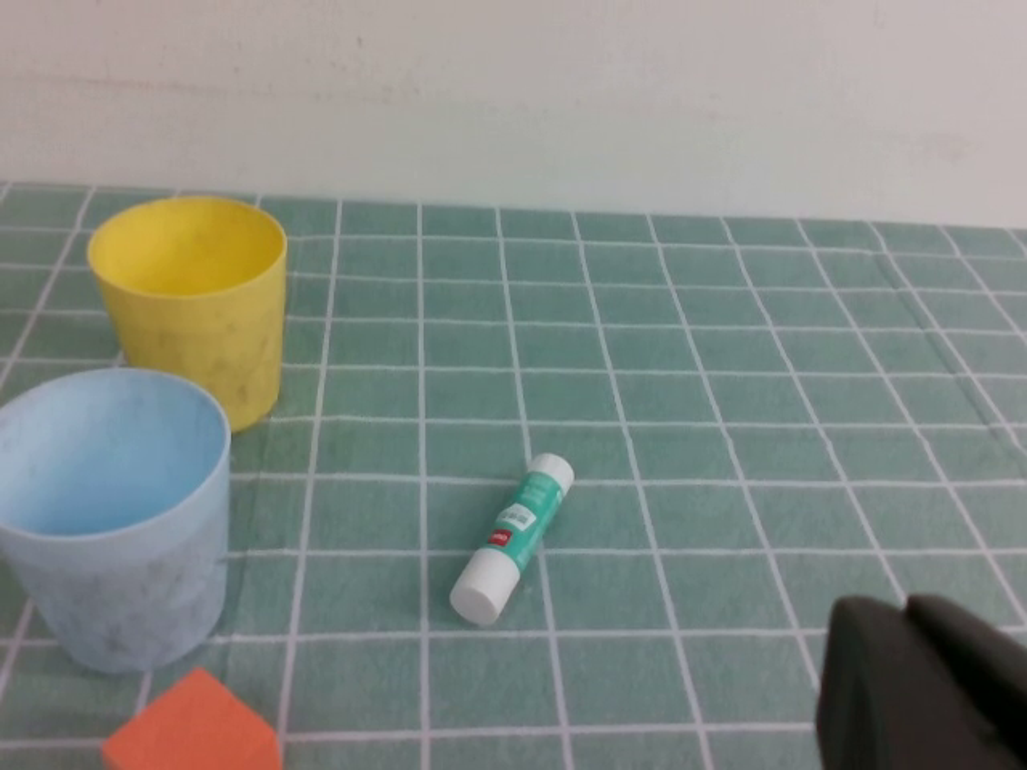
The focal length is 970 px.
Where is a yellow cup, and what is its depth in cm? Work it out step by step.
Location: (194, 303)
Opposite edges: (108, 310), (284, 315)
Size in pixels = sqrt((284 - 108)**2 + (315 - 310)**2) = 176 px
Real size ~ 7.2 cm
Distance from the camera = focal length * real size / size in pixels = 970 * 7.2 / 176 = 39.7 cm
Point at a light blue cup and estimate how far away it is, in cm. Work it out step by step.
Location: (111, 510)
Opposite edges: (115, 368), (115, 672)
Size in pixels = 672 - 368 = 304 px
Real size ~ 11.3 cm
Distance from the camera = focal length * real size / size in pixels = 970 * 11.3 / 304 = 36.1 cm
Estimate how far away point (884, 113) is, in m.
0.633
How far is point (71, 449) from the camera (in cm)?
35.1
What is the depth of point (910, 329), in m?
0.583
